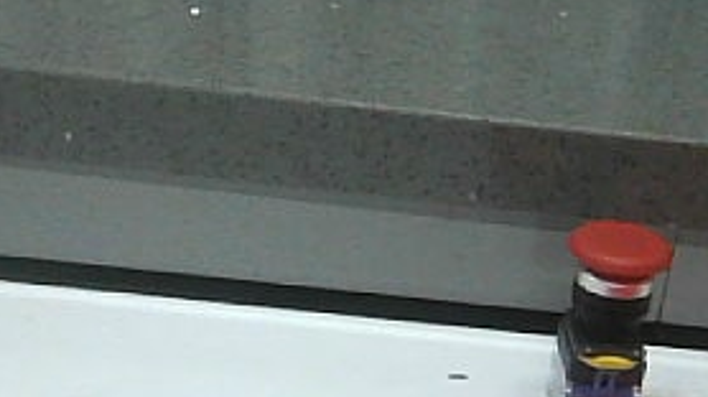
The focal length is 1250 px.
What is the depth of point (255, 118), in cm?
52.0
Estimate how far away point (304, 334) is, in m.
0.540
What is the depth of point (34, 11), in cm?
58.9
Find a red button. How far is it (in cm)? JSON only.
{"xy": [617, 250], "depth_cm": 46.0}
